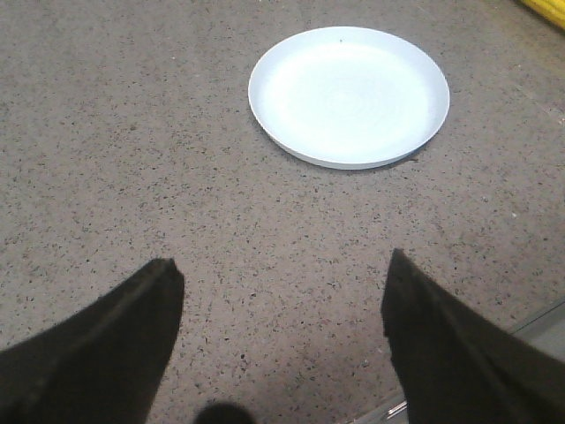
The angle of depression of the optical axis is 57°.
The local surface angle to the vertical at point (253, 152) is 90°.
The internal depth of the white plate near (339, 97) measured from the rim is 0.6 inches.
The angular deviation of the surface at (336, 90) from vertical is 89°.
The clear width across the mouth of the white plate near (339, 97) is 6.9 inches.
